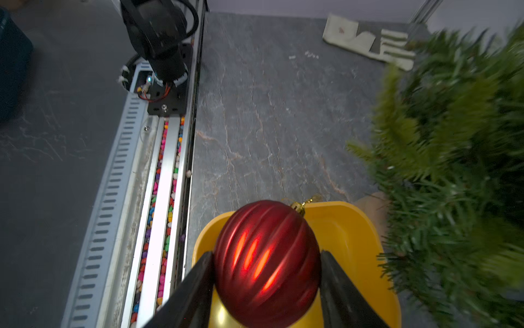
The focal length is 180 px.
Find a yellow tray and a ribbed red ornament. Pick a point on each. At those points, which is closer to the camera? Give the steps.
Yellow tray: at (346, 235), depth ≈ 30.0 cm
Ribbed red ornament: at (266, 247), depth ≈ 7.9 cm
Depths: 7.9 < 30.0
Answer: ribbed red ornament
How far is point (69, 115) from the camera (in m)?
0.349
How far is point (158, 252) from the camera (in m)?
0.279
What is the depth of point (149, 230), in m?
0.292
